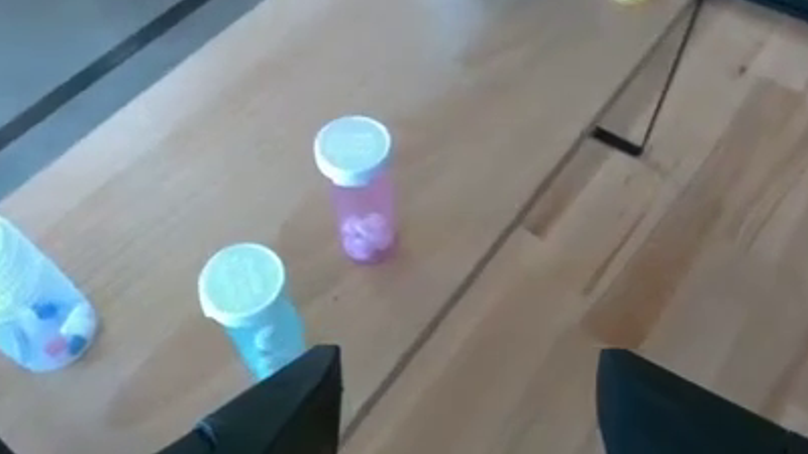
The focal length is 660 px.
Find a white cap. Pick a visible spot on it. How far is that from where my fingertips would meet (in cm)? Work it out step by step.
Where the fingertips would meet: pixel (483, 380), depth ≈ 11.0 cm
White cap: pixel (352, 140), depth ≈ 23.0 cm
Forward = object depth - fingertip depth = 23.0 - 11.0 = 12.0 cm
Right of the fingertips ≈ -3.5 cm
Down from the fingertips ≈ -6.3 cm
Total distance = √(forward² + right² + down²) = √(12.0² + (-3.5)² + (-6.3)²) = 14.0 cm
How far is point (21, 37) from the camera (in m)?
1.842
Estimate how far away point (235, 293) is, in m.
0.198
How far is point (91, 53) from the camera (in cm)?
179.9
